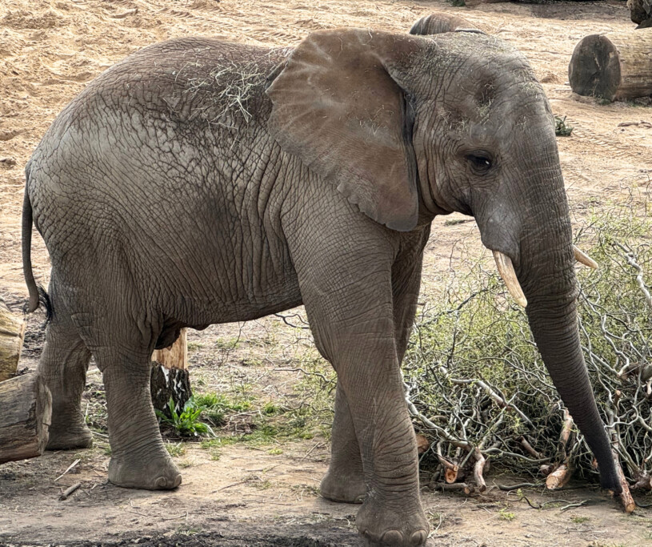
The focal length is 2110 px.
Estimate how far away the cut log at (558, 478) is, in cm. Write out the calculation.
Endpoints: (547, 488), (571, 468)
Physical span ≈ 15.5 cm
Span in the image = √((571 - 547)² + (488 - 468)²) = 31 px
Distance from the camera = focal length × physical span / span in the image = 2110 × 15.5 / 31 = 1055.0 cm
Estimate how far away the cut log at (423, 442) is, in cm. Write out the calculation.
Endpoints: (418, 433), (421, 453)
Physical span ≈ 10.6 cm
Span in the image = √((421 - 418)² + (453 - 433)²) = 20 px
Distance from the camera = focal length × physical span / span in the image = 2110 × 10.6 / 20 = 1118.3 cm
